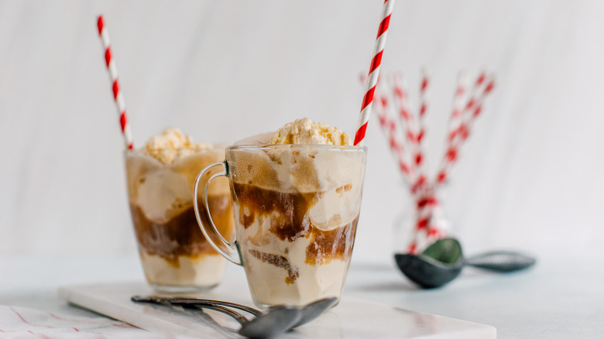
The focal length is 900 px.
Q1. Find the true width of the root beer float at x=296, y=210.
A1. about 9.8 centimetres

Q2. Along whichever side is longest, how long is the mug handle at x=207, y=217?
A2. about 6.6 centimetres

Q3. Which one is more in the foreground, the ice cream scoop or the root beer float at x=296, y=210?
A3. the root beer float

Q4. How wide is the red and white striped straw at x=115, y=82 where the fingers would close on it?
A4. about 0.5 centimetres

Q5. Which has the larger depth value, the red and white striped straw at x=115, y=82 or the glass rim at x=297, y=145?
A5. the red and white striped straw

